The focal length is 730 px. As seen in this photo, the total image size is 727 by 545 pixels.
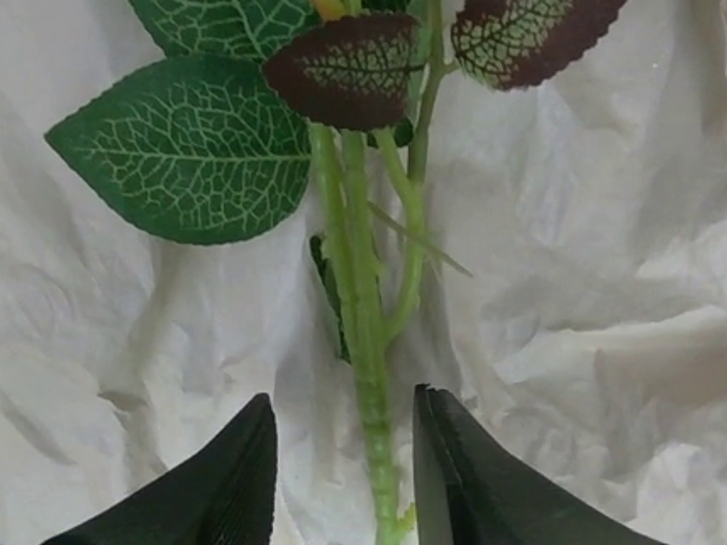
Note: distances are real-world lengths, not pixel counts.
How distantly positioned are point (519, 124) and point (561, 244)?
0.088 ft

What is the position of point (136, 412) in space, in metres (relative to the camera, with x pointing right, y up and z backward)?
(-0.048, -0.030, -0.154)

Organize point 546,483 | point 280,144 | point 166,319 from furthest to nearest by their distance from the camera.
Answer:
point 166,319
point 280,144
point 546,483

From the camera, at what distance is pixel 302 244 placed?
0.477 ft

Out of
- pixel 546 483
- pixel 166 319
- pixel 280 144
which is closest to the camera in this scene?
pixel 546 483

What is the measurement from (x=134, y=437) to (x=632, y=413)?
0.11m

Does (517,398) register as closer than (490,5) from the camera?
No

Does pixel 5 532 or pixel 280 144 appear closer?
pixel 280 144

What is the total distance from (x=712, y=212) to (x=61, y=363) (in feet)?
0.45

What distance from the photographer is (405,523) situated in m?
0.17

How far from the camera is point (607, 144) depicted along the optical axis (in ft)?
0.48

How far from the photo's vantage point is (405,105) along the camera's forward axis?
12.0cm

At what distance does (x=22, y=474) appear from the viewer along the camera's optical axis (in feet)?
0.51

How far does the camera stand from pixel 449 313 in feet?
0.51

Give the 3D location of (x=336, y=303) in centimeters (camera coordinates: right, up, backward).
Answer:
(-0.5, -0.6, -14.5)

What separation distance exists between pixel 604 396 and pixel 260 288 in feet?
0.26

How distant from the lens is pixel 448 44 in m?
0.12

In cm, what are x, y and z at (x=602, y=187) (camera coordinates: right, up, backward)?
(4.8, 1.7, -14.8)

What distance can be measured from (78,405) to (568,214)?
0.11 m

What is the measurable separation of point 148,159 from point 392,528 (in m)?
0.10

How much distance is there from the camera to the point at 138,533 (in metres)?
0.07

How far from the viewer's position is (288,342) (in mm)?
153
